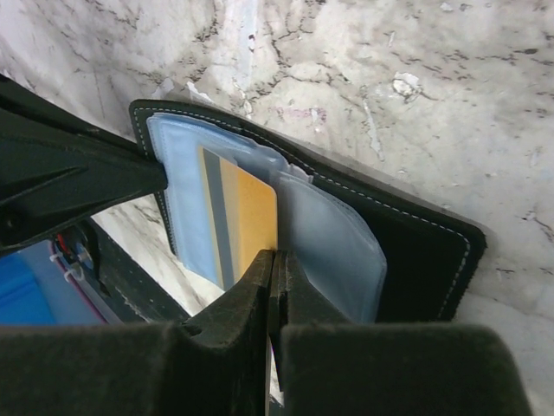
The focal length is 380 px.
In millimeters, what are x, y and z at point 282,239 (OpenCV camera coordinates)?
(3, 13, 160)

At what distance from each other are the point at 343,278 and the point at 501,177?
69 millimetres

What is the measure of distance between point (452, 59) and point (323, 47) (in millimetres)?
40

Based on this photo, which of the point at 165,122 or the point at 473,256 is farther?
the point at 165,122

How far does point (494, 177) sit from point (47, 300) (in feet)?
2.655

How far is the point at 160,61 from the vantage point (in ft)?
0.583

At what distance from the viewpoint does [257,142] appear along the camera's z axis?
5.97 inches

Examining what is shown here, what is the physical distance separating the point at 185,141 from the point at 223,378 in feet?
0.451

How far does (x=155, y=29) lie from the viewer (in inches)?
6.74

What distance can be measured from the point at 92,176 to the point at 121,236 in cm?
14.7

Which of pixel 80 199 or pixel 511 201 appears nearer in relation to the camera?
pixel 511 201

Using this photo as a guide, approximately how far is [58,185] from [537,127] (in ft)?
0.610

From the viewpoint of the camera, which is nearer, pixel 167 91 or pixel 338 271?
pixel 338 271

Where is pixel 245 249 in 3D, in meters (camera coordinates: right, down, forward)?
(-0.014, 0.019, 0.174)

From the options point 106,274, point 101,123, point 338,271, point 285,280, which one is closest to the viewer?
point 285,280

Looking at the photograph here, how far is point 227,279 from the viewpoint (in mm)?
199

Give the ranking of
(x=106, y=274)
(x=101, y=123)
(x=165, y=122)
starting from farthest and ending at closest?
1. (x=106, y=274)
2. (x=101, y=123)
3. (x=165, y=122)

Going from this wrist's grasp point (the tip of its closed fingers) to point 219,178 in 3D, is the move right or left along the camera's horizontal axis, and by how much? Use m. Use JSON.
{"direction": "left", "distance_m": 0.025}

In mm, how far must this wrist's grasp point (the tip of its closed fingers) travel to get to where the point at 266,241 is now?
13

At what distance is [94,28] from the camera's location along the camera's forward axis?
8.14 inches

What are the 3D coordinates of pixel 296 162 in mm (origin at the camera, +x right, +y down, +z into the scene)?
(7, -17, 140)

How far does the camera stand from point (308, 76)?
0.125 meters

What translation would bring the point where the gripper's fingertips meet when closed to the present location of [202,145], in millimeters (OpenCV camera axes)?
(-33, -47, 17)

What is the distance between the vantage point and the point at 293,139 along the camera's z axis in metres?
0.142

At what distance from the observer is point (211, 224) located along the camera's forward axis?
0.187 metres

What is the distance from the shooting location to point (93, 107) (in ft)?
0.809

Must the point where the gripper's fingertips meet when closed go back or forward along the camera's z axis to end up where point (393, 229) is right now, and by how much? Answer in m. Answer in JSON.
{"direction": "back", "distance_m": 0.028}
